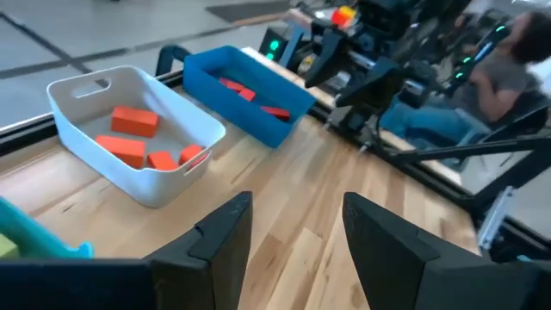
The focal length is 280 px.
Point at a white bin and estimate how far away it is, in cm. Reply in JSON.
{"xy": [188, 127], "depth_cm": 43.9}
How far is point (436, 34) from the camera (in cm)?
33.3
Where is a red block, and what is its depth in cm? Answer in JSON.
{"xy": [126, 149], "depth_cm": 37.3}
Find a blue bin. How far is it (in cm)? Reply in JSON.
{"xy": [222, 63], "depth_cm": 67.9}
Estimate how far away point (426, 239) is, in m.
0.068
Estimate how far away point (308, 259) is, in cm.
39.7
